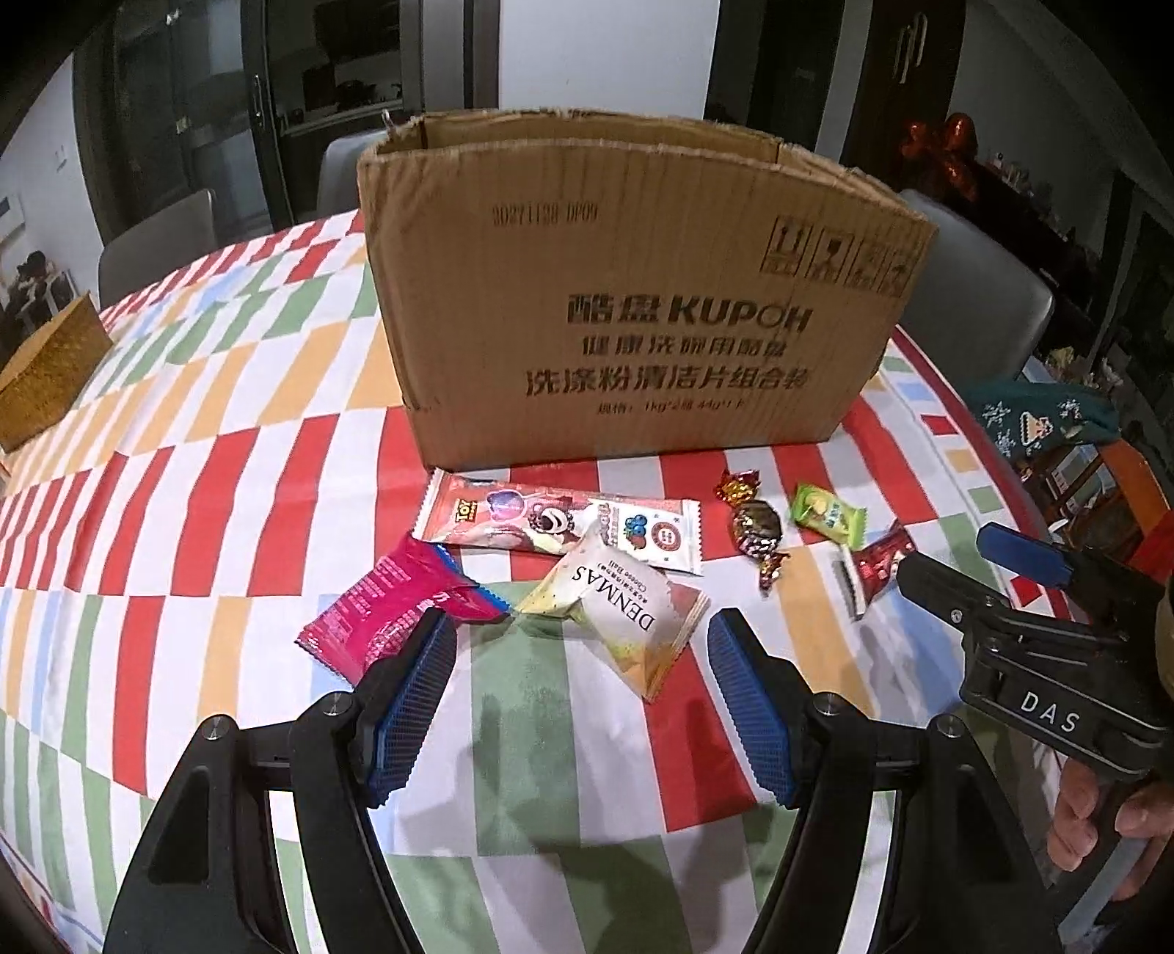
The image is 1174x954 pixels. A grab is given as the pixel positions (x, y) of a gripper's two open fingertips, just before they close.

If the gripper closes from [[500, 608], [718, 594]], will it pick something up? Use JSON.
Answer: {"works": false, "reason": "blocked"}

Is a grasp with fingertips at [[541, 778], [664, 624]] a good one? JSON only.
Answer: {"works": false, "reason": "finger_hits_object"}

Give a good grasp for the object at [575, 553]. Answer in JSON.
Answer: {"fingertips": [[566, 676], [659, 554]]}

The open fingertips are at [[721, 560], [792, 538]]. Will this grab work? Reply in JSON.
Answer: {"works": true}

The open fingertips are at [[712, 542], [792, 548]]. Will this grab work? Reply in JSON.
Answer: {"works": true}

